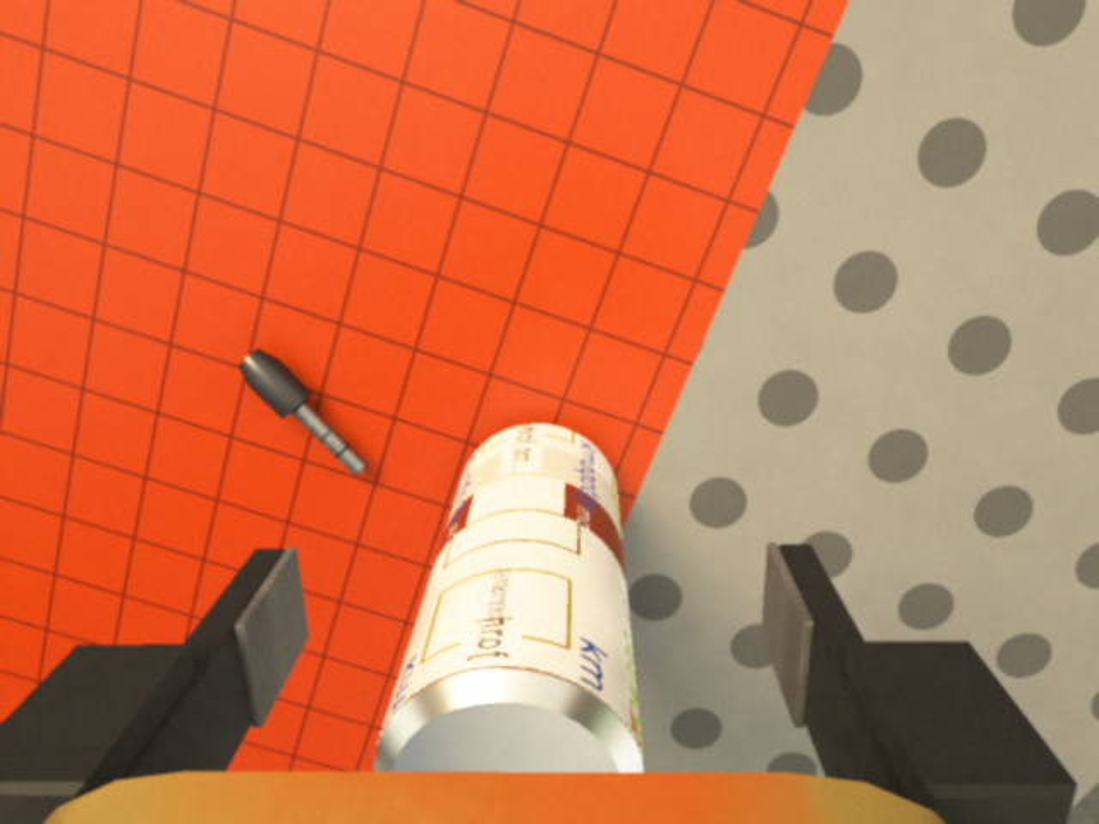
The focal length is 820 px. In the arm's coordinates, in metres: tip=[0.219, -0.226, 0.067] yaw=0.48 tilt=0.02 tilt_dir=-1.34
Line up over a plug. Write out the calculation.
Plug: at (292, 399)
Where the gripper would land: (551, 390)
Offset right in the picture ~ -0.082 m
Offset up in the picture ~ 0.003 m
Picture right, in the arm's axes = (cos(yaw), sin(yaw)) = (cos(0.48), sin(0.48)) = (0.887, 0.462)
Picture up, in the arm's axes = (-sin(yaw), cos(yaw)) = (-0.462, 0.887)
Move = offset right * picture right + offset up * picture up = -0.082 * (0.887, 0.462) + 0.003 * (-0.462, 0.887) = (-0.074, -0.035) m
Target = tip + move = (0.219, -0.226) + (-0.074, -0.035) = (0.145, -0.261) m
Distance to move = sqrt((-0.074)**2 + (-0.035)**2) = 0.082 m
Lined up before the move (within 0.02 m)? 0.082 >= 0.02, so no
